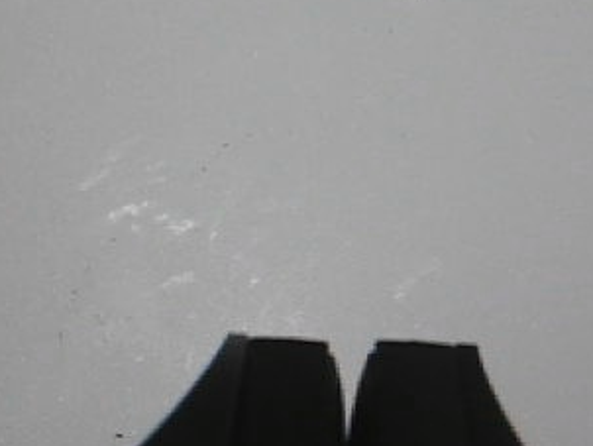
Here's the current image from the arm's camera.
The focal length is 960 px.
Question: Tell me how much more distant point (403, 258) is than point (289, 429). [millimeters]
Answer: 300

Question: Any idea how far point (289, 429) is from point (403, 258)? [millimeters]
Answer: 303

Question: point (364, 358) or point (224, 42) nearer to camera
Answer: point (364, 358)

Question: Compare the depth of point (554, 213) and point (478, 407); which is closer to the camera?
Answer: point (478, 407)

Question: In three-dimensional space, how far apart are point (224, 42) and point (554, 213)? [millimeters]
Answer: 192

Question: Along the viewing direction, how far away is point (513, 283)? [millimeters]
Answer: 386

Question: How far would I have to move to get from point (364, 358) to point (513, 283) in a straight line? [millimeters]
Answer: 70

